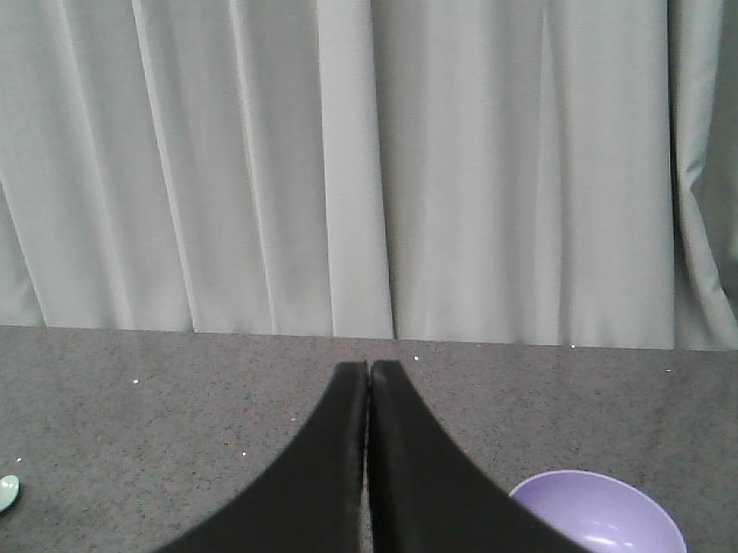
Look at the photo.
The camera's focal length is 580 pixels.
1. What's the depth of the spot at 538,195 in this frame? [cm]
74.1 centimeters
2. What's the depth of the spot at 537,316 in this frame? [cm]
80.0 centimeters
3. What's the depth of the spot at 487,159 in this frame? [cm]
73.0 centimeters
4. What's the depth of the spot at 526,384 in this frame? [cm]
72.1 centimeters
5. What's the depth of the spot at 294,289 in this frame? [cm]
85.2 centimeters
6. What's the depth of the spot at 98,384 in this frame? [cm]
79.1 centimeters
